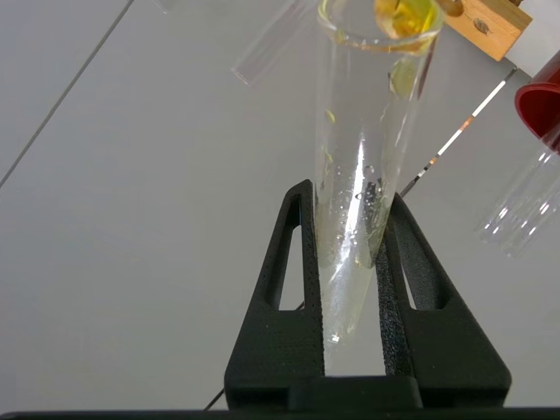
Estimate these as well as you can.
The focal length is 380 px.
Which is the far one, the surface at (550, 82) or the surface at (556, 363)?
the surface at (556, 363)
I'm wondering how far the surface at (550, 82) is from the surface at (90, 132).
approximately 19.7 inches
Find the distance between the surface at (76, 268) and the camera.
approximately 20.4 inches
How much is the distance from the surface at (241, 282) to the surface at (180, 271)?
approximately 3.2 inches
